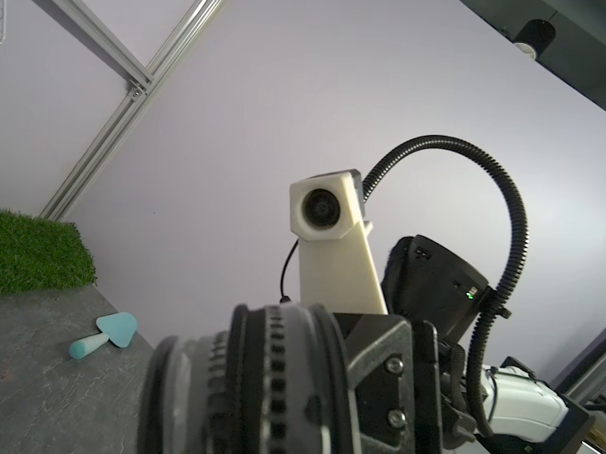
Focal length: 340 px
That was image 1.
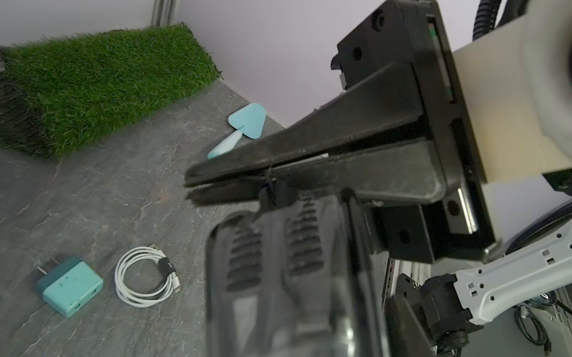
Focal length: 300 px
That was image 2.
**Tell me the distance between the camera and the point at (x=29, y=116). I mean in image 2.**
Approximately 0.474 m.

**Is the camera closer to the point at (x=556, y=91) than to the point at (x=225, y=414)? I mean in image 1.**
No.

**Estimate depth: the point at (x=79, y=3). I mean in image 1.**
0.496 m or so.

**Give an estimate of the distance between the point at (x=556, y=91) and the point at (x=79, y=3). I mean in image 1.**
Around 0.885 m.

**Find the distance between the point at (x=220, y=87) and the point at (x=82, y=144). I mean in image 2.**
My estimate is 0.302 m.

